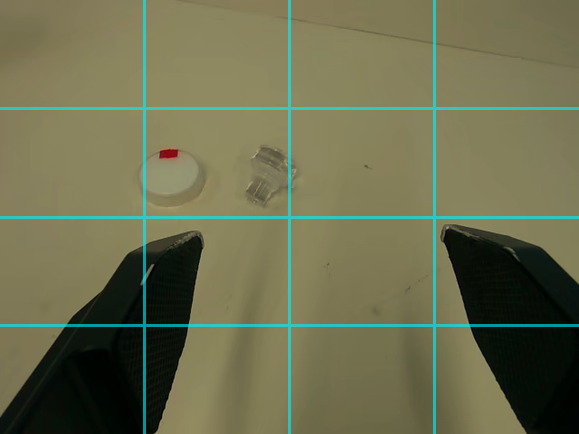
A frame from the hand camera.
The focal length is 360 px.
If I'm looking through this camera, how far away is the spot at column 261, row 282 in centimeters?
19.4

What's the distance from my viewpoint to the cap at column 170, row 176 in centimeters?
22.4

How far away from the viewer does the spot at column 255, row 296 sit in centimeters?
18.9

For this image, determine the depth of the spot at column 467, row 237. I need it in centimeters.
8.8

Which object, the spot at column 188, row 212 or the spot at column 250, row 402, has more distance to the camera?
spot at column 188, row 212

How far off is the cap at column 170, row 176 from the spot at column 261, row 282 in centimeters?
9.0

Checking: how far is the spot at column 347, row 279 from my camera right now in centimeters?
19.8

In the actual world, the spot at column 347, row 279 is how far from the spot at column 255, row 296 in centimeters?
5.2

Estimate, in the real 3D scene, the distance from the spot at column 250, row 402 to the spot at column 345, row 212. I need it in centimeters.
12.2

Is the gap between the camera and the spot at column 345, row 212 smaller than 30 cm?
Yep.

